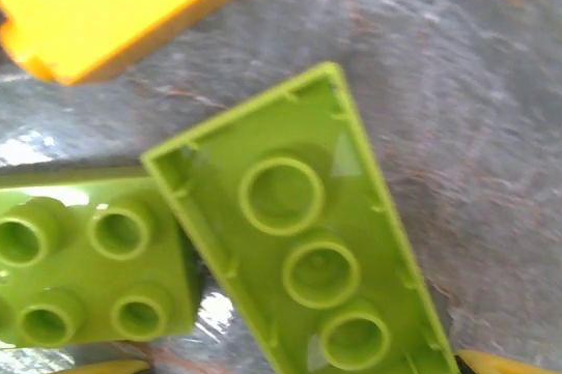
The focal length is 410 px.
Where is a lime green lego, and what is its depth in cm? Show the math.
Location: (274, 185)
Endpoints: (234, 298), (396, 216)
Span in the image = sqrt((396 - 234)^2 + (298 - 216)^2) = 182 px
Real span: about 3.1 cm
Distance from the camera = focal length * real span / span in the image = 410 * 3.1 / 182 = 7.0 cm
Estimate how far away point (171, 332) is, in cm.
7.7
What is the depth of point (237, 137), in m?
0.064
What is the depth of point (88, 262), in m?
0.070
